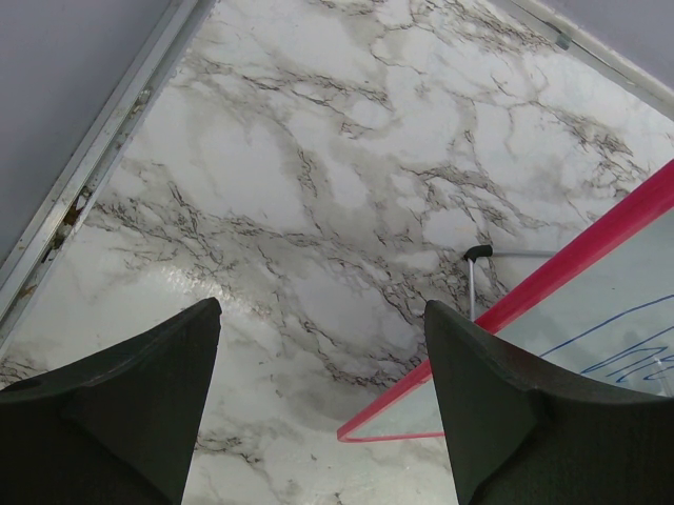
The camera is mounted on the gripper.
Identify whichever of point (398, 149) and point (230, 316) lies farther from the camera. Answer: point (398, 149)
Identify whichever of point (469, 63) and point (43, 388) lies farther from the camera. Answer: point (469, 63)
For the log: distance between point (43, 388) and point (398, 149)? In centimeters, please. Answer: 33.1cm
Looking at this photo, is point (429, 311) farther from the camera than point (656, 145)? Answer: no
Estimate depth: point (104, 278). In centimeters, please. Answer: 28.3cm
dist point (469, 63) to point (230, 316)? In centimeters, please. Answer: 32.6cm
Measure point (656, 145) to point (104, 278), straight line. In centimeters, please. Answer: 56.1cm
